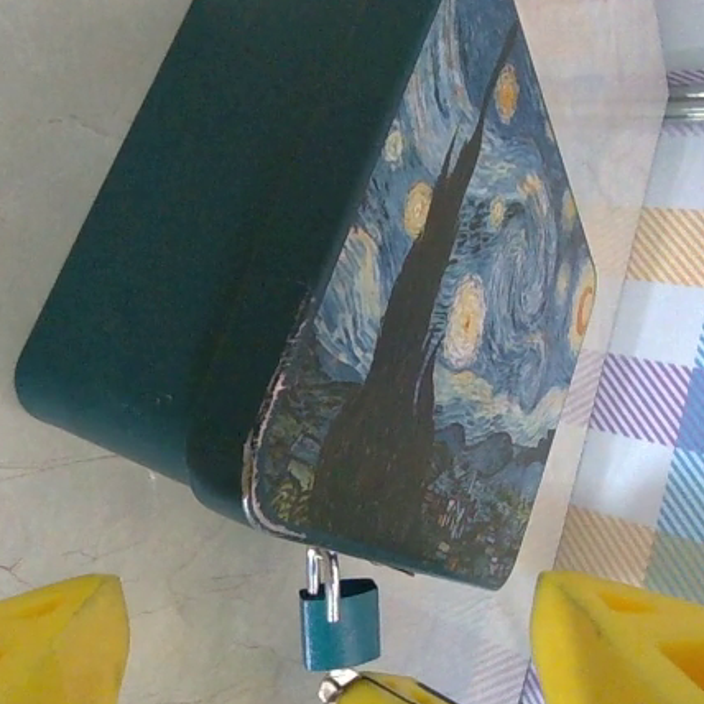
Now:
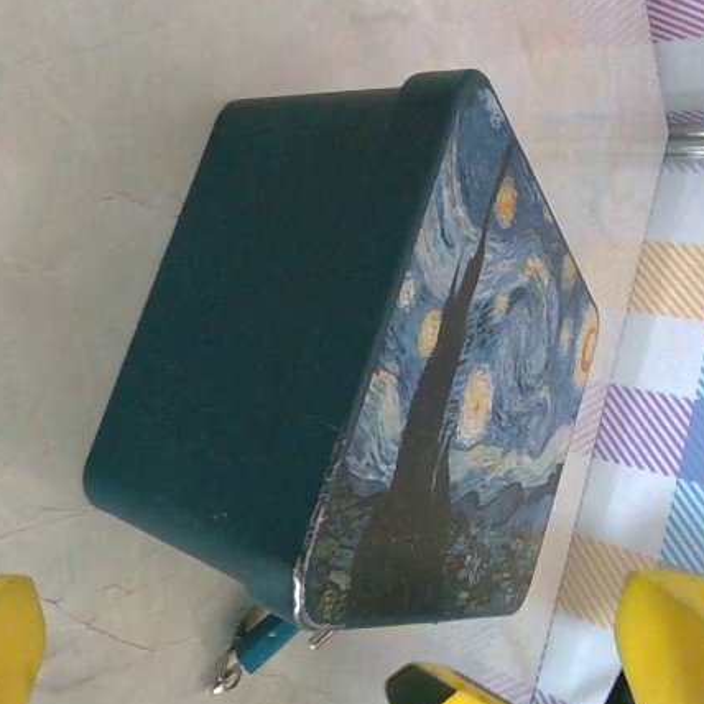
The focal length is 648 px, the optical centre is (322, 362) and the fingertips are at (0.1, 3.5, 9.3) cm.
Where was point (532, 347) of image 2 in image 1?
[527, 280]
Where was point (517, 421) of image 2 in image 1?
[509, 361]
